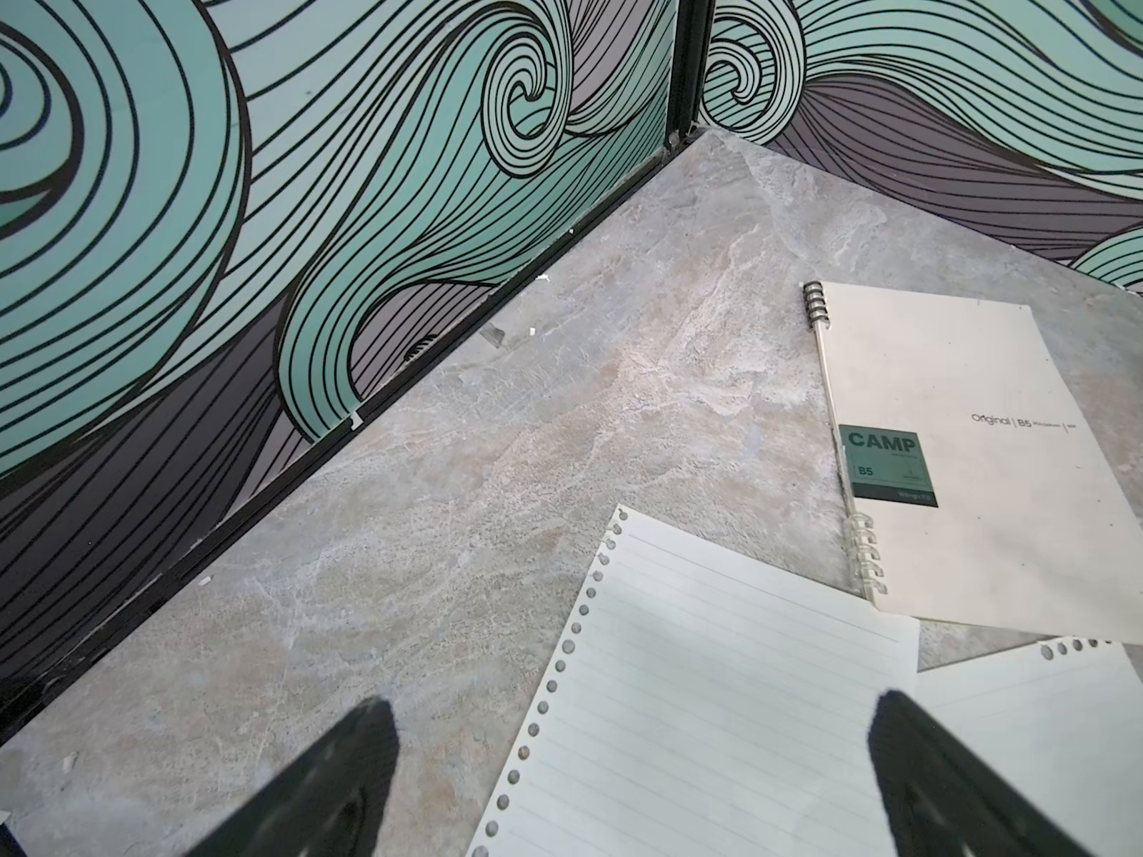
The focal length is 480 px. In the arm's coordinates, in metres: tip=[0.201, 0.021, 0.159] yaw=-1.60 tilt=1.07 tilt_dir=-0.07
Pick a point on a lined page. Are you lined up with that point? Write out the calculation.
Lined page: pixel (700, 724)
Spot straight below the gripper: (608, 756)
Offset right in the image: about 0.045 m
Offset up in the image: about 0.012 m
Image right, in the arm's axes = (cos(yaw), sin(yaw)) = (cos(-1.60), sin(-1.60)) = (-0.029, -1.000)
Image up, in the arm's axes = (-sin(yaw), cos(yaw)) = (1.000, -0.029)
Move = offset right * image right + offset up * image up = 0.045 * (-0.029, -1.000) + 0.012 * (1.000, -0.029) = (0.011, -0.045) m
Goal = tip + move = (0.201, 0.021) + (0.011, -0.045) = (0.212, -0.024) m
Length of the move = sqrt(0.011^2 + (-0.045)^2) = 0.046 m
Lined up (within 0.02 m)? 0.046 >= 0.02, so no
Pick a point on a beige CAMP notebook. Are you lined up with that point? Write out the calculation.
Beige CAMP notebook: pixel (991, 528)
Spot straight below the gripper: (608, 756)
Offset right in the image: about 0.237 m
Offset up in the image: about 0.112 m
Image right, in the arm's axes = (cos(yaw), sin(yaw)) = (cos(-1.60), sin(-1.60)) = (-0.029, -1.000)
Image up, in the arm's axes = (-sin(yaw), cos(yaw)) = (1.000, -0.029)
Move = offset right * image right + offset up * image up = 0.237 * (-0.029, -1.000) + 0.112 * (1.000, -0.029) = (0.105, -0.240) m
Goal = tip + move = (0.201, 0.021) + (0.105, -0.240) = (0.306, -0.219) m
Length of the move = sqrt(0.105^2 + (-0.240)^2) = 0.262 m
Lined up (within 0.02 m)? 0.262 >= 0.02, so no
